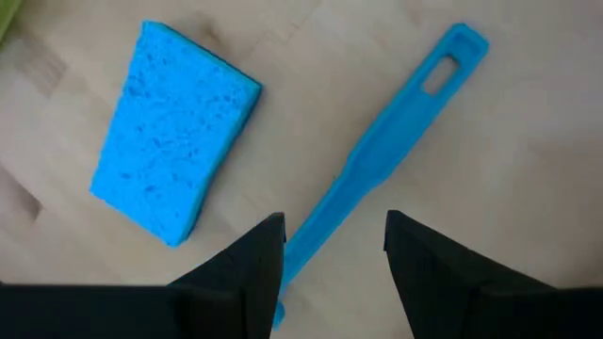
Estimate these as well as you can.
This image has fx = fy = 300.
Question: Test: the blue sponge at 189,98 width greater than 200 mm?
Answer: No

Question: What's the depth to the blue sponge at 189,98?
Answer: I'd say 15.1 cm.

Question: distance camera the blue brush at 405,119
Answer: Depth: 13.3 cm.

